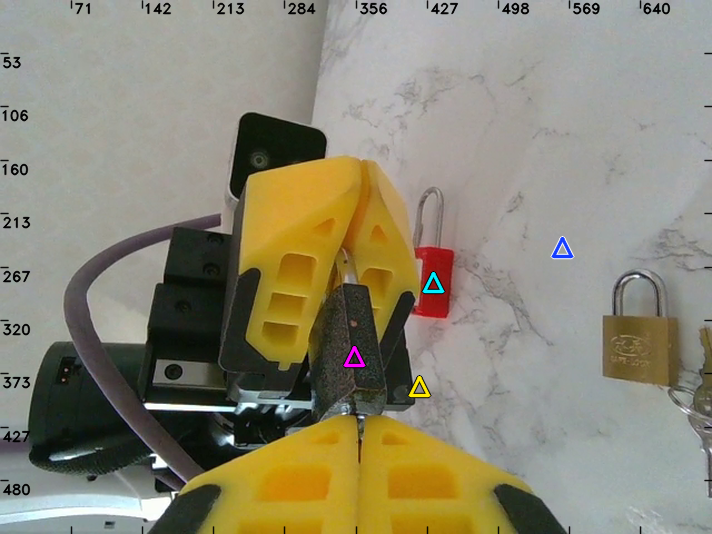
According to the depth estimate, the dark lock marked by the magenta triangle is 4 inches from the camera.
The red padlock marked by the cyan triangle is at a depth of 11 inches.
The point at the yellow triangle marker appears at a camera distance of 12 inches.
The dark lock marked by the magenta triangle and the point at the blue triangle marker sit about 6 inches from each other.
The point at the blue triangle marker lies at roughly 8 inches from the camera.
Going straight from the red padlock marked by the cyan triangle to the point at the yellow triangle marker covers 3 inches.
